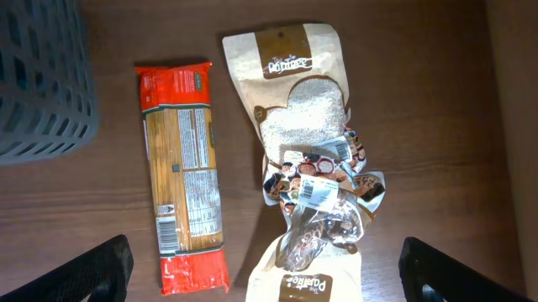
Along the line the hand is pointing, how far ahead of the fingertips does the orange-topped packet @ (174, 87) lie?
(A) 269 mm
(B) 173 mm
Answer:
(A)
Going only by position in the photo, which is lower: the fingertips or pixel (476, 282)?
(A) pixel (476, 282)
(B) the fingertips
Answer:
(A)
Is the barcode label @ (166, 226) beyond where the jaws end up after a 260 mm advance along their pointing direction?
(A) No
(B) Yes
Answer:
(A)
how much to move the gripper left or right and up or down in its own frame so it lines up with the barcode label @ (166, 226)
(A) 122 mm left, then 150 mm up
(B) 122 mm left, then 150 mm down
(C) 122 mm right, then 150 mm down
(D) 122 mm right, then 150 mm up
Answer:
(B)
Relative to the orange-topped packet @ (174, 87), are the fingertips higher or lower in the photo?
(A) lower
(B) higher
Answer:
(A)
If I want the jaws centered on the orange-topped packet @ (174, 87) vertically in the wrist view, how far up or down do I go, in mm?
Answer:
1 mm up
